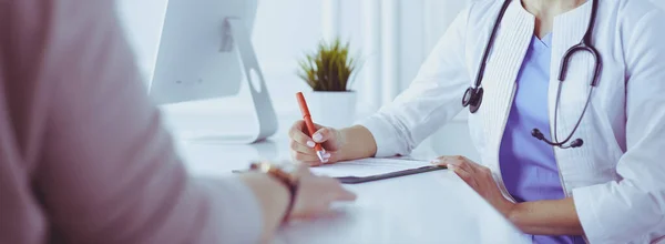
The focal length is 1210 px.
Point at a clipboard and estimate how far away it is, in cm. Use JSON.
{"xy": [384, 176], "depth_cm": 221.0}
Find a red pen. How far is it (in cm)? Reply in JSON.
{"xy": [309, 124], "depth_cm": 247.2}
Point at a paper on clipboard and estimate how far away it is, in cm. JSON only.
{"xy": [368, 166], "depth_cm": 235.7}
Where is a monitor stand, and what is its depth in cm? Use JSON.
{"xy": [254, 83], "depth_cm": 293.9}
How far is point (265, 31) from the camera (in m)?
3.539
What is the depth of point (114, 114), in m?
1.475
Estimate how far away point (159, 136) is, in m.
1.506
